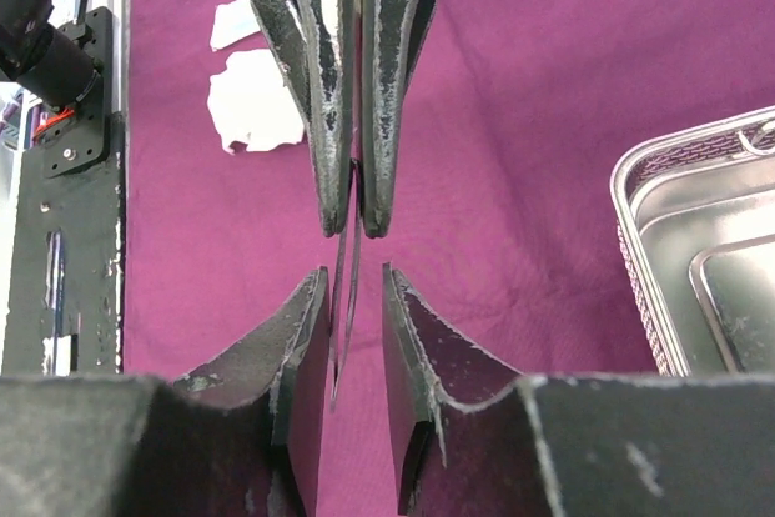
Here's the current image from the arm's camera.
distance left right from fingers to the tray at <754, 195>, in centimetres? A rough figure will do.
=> 22 right
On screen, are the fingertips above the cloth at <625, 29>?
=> no
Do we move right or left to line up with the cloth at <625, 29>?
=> right
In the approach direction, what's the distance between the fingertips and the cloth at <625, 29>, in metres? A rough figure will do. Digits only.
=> 0.25
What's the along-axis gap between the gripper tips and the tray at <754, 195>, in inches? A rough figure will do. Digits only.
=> 5
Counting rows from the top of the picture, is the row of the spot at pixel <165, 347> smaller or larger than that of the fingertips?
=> larger
